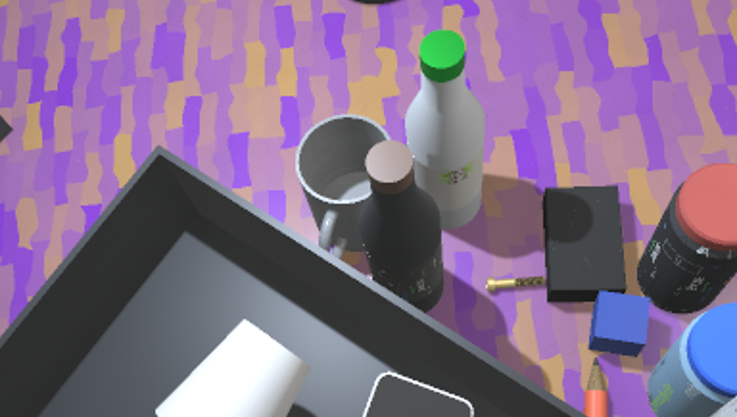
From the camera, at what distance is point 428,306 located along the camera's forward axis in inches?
29.64

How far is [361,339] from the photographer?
0.755m

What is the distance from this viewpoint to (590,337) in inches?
28.89

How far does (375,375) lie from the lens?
0.740m

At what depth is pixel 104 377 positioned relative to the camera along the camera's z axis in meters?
0.763

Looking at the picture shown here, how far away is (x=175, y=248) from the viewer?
80.8 cm

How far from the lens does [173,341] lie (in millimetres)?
771

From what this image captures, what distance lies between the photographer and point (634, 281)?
29.78 inches

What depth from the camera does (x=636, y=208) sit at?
0.784 metres
